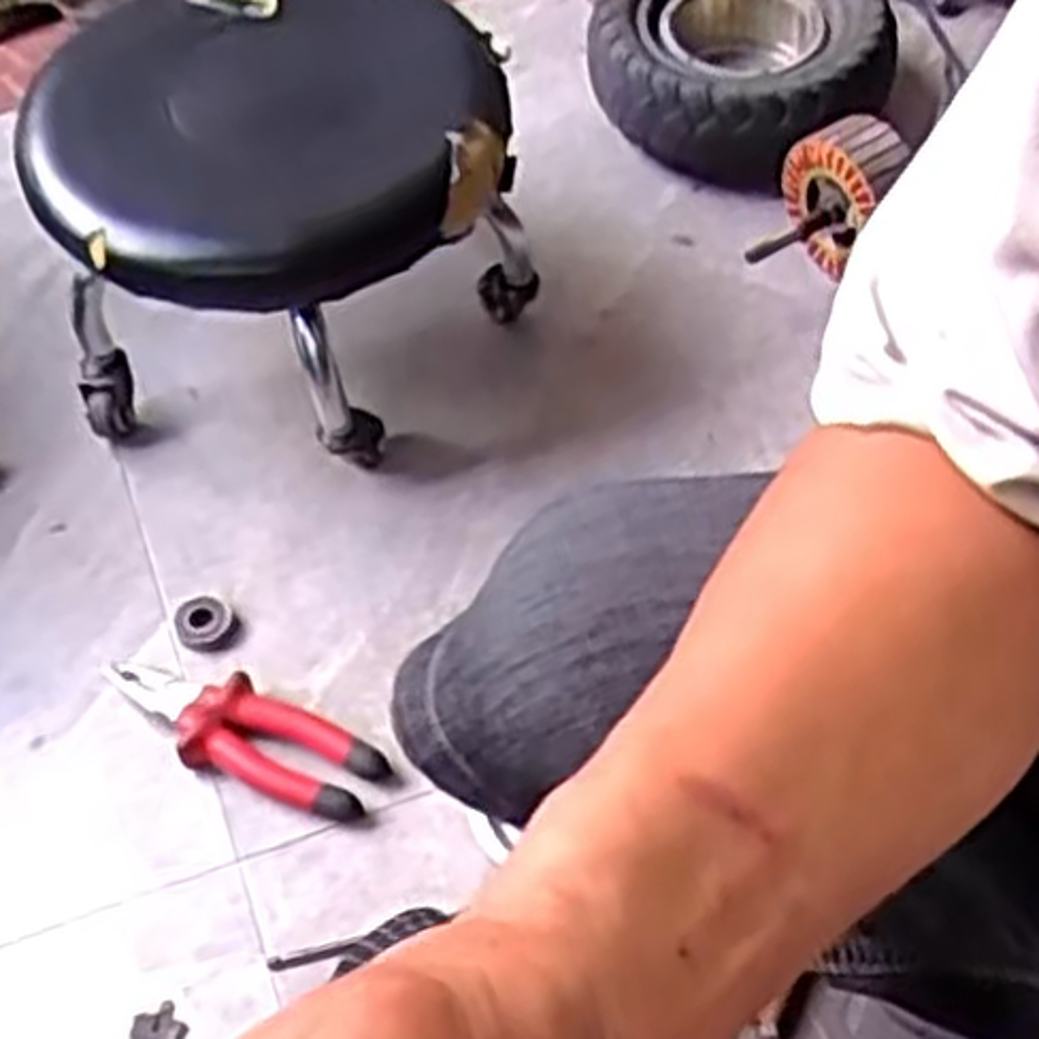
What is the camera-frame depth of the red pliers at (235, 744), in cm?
89.0
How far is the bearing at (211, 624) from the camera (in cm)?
94.3
